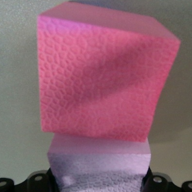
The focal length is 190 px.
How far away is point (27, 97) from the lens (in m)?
0.165

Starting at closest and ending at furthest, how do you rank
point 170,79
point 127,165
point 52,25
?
point 52,25 → point 127,165 → point 170,79

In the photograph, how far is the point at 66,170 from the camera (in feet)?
0.389

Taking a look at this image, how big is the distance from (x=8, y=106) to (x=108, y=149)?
10.4 centimetres

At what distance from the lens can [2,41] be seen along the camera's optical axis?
141mm

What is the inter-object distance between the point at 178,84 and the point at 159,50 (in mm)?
83

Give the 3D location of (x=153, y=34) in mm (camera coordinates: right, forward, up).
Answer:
(25, 78, 27)

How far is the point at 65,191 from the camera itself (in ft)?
0.425

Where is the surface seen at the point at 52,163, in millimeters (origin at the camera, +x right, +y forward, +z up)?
(-26, 116, -41)

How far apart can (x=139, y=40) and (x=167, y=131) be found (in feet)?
0.412

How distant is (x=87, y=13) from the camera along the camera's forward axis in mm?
94

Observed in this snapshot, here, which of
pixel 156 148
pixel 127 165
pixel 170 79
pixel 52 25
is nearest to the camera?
pixel 52 25

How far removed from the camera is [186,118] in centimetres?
16.6

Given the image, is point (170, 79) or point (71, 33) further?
point (170, 79)

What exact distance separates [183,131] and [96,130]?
0.369 feet

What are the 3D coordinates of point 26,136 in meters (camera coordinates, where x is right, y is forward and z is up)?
(-0.067, 0.188, -0.039)

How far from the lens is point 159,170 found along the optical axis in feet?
0.673

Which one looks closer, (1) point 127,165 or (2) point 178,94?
(1) point 127,165

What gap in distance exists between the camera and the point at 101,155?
0.110m

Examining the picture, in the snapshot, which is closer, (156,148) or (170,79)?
(170,79)

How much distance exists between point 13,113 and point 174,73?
0.467 ft

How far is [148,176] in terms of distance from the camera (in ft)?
0.386

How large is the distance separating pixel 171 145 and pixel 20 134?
15.0cm
